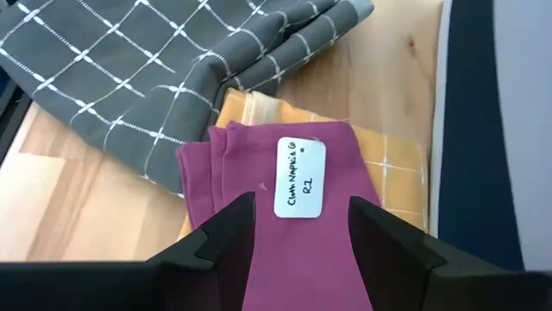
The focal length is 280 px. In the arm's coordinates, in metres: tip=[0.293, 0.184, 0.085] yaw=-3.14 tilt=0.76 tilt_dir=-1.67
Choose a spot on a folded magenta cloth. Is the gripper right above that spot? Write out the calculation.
Folded magenta cloth: at (301, 250)
Where the gripper would land: (281, 231)
Offset right in the image ≈ 0.013 m
Offset up in the image ≈ -0.011 m
Image right, in the arm's axes = (cos(yaw), sin(yaw)) = (cos(-3.14), sin(-3.14)) = (-1.000, -0.002)
Image up, in the arm's axes = (-sin(yaw), cos(yaw)) = (0.002, -1.000)
Move = offset right × image right + offset up × image up = 0.013 × (-1.000, -0.002) + (-0.011) × (0.002, -1.000) = (-0.013, 0.011) m
Goal = tip + move = (0.293, 0.184) + (-0.013, 0.011) = (0.280, 0.195) m
Length of the move = √((-0.013)² + 0.011²) = 0.017 m
Lined up (within 0.02 m)? 0.017 < 0.02, so yes
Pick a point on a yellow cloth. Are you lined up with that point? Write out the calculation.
Yellow cloth: at (392, 164)
Where the gripper would land: (281, 231)
Offset right in the image ≈ 0.093 m
Offset up in the image ≈ 0.058 m
Image right, in the arm's axes = (cos(yaw), sin(yaw)) = (cos(-3.14), sin(-3.14)) = (-1.000, -0.002)
Image up, in the arm's axes = (-sin(yaw), cos(yaw)) = (0.002, -1.000)
Move = offset right × image right + offset up × image up = 0.093 × (-1.000, -0.002) + 0.058 × (0.002, -1.000) = (-0.093, -0.058) m
Goal = tip + move = (0.293, 0.184) + (-0.093, -0.058) = (0.200, 0.126) m
Length of the move = √((-0.093)² + (-0.058)²) = 0.110 m
Lined up (within 0.02 m)? 0.110 ≥ 0.02, so no
